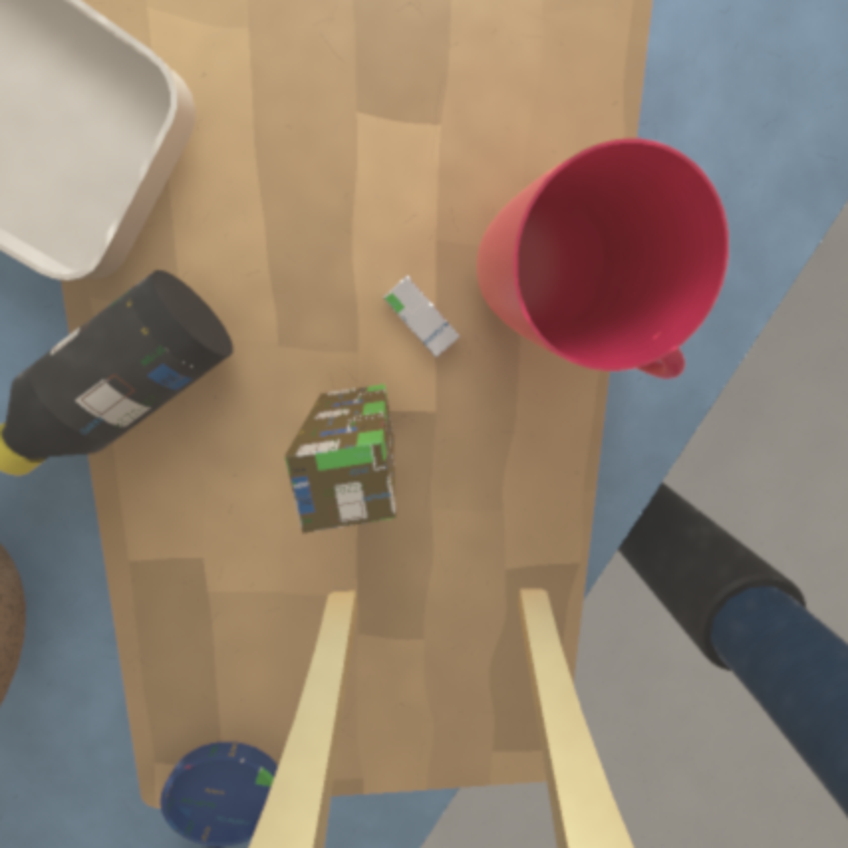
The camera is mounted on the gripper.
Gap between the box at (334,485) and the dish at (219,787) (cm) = 25.6
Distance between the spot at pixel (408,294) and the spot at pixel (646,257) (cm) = 14.0
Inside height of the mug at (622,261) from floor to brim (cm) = 12.1
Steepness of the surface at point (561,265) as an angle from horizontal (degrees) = 0
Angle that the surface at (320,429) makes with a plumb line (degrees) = 0
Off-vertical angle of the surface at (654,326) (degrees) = 1
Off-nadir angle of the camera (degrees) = 17
